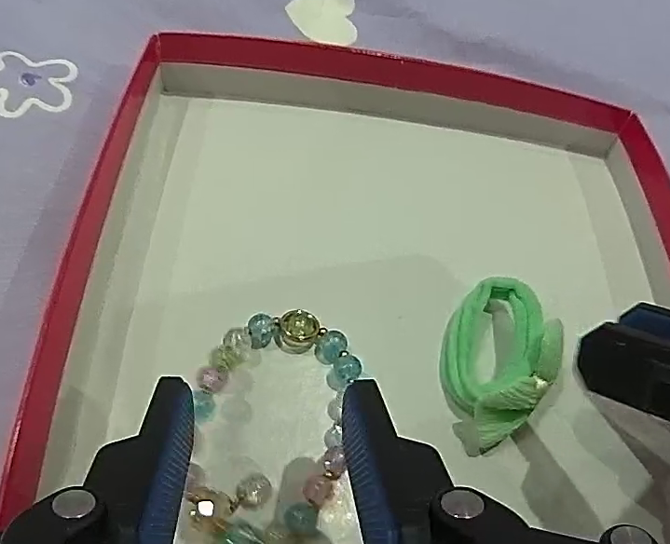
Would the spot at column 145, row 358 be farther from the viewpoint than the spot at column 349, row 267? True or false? false
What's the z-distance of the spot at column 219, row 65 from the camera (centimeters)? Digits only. 21
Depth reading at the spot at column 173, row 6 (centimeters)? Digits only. 23
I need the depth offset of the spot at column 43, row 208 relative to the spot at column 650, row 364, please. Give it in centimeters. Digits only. 4
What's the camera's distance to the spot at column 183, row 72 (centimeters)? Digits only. 21
